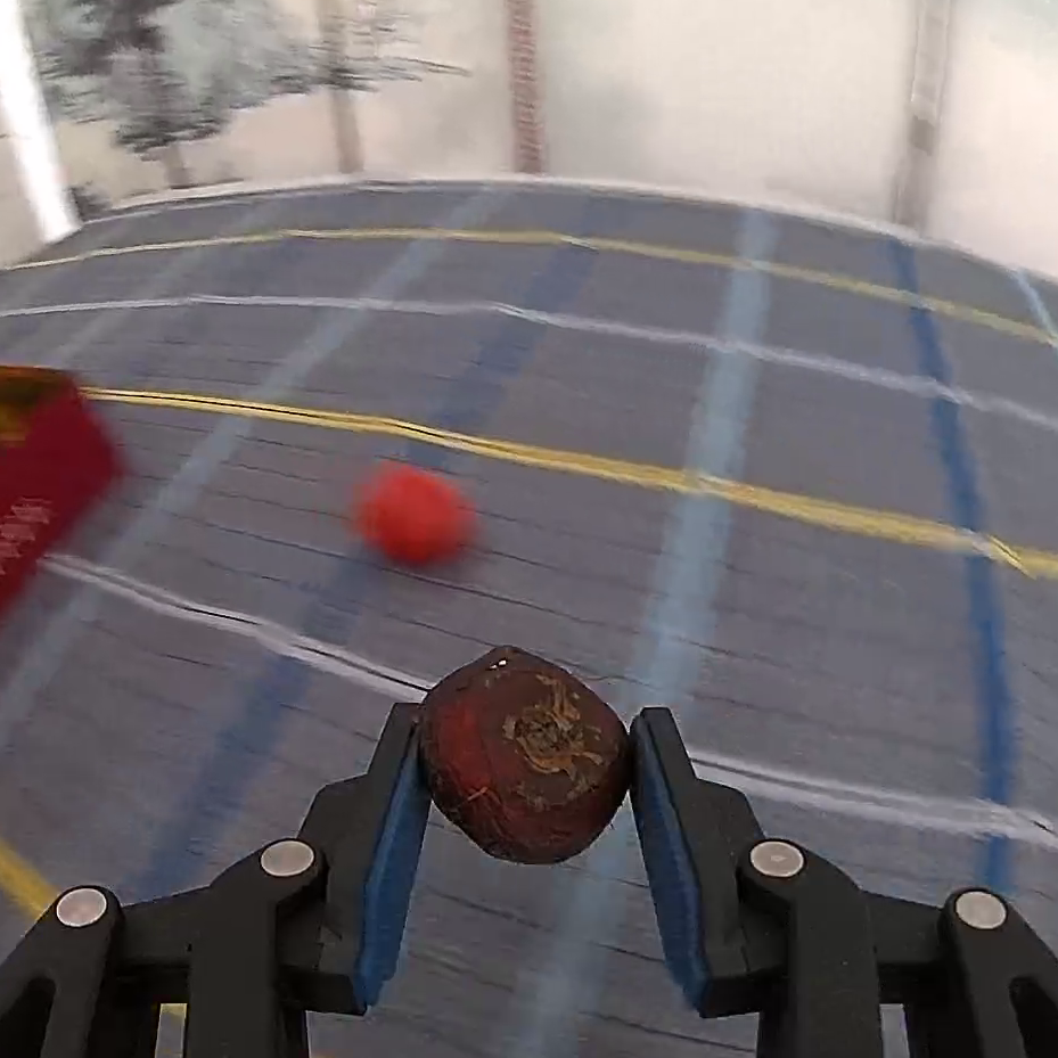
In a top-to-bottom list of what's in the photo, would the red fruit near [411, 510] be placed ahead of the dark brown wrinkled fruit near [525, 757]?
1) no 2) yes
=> 2) yes
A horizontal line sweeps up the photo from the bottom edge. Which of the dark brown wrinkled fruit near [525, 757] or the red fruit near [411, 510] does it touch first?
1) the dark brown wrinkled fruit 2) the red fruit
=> 1) the dark brown wrinkled fruit
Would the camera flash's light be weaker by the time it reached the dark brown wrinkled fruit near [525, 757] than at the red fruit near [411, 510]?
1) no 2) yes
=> 1) no
